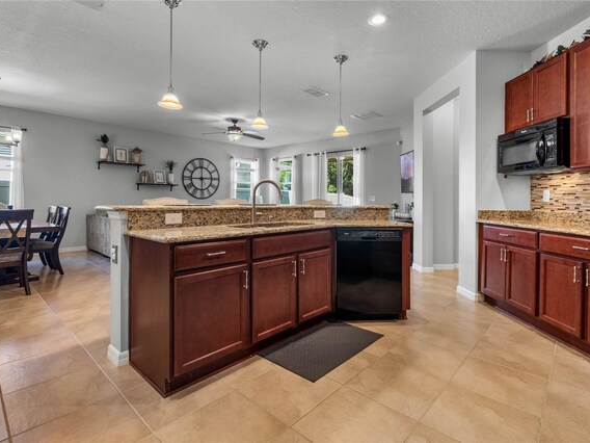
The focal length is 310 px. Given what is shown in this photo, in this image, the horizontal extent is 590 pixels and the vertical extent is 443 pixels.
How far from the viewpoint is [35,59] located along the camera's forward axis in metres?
3.91

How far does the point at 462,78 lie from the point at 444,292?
2653mm

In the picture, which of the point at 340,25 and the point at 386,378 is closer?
the point at 386,378

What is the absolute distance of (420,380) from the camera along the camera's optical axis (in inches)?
75.2

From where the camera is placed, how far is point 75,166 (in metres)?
6.75

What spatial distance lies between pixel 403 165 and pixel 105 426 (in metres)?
6.20

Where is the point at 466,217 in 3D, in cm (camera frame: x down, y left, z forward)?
(-4, -204, 355)

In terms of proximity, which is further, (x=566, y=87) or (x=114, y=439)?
(x=566, y=87)

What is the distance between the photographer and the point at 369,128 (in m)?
7.10

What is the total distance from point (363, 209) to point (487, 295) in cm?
165

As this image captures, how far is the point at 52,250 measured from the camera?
4.76 meters

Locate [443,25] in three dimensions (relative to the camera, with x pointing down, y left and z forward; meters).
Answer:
(-1.93, -1.46, 2.96)

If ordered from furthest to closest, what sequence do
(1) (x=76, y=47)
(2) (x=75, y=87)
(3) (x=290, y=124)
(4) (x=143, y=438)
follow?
(3) (x=290, y=124)
(2) (x=75, y=87)
(1) (x=76, y=47)
(4) (x=143, y=438)

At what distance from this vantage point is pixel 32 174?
6270 millimetres

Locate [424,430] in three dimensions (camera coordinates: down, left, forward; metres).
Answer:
(1.02, -0.64, 1.48)

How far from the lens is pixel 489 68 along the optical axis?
3.42 metres

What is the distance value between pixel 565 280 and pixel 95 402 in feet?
10.9

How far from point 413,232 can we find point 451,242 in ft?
2.12

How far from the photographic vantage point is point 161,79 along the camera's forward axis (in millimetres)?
4443

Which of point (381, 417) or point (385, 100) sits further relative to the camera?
point (385, 100)

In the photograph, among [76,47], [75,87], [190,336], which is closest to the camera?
[190,336]

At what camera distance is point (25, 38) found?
3.41 m

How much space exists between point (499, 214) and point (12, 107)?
832 centimetres
